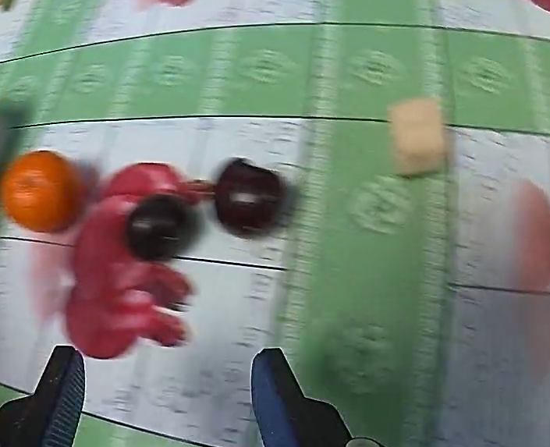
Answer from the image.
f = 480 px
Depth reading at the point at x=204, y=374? 16.5 cm.
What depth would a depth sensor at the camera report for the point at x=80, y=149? 22.1 cm.
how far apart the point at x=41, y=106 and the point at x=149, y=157 8.8 cm.
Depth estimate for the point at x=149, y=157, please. 21.0 cm.
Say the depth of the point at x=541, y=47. 20.1 cm.
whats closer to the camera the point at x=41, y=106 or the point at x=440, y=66 The point at x=440, y=66.
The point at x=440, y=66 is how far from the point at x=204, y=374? 16.6 cm.
